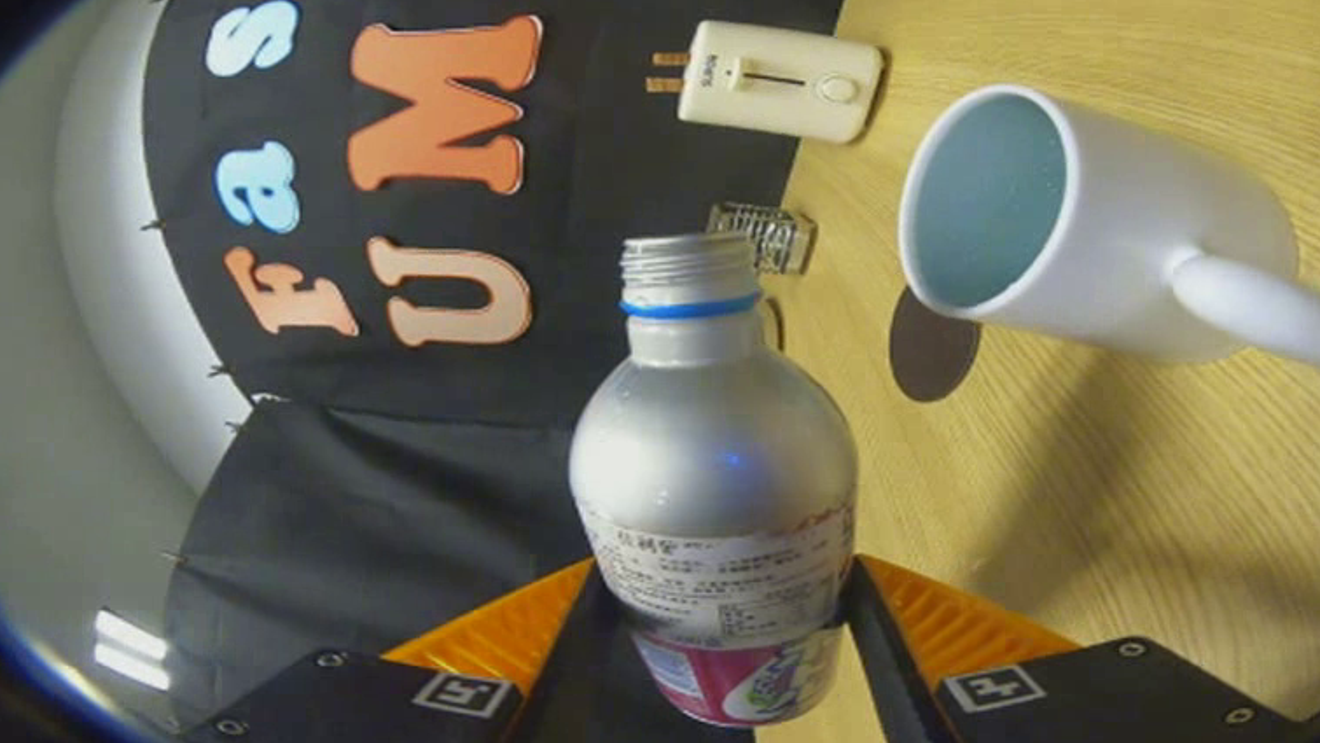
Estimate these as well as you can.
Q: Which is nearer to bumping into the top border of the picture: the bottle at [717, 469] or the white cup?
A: the white cup
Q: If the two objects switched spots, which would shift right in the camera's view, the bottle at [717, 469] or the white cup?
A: the bottle
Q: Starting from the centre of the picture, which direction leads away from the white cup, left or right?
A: left
